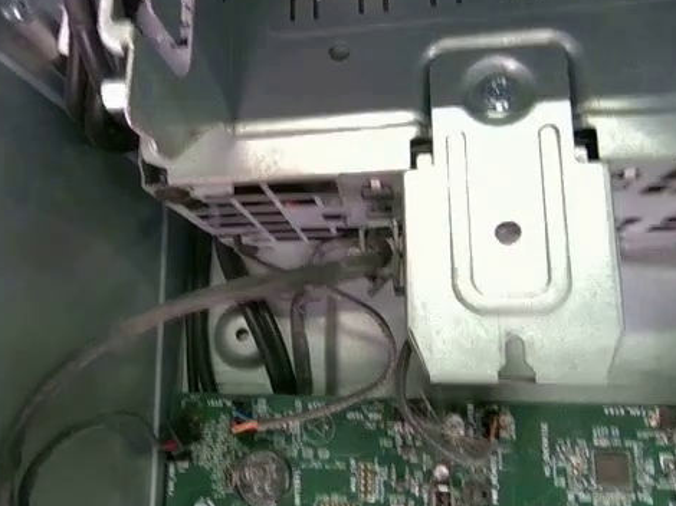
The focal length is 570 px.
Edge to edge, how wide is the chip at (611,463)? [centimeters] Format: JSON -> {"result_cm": 1.2}
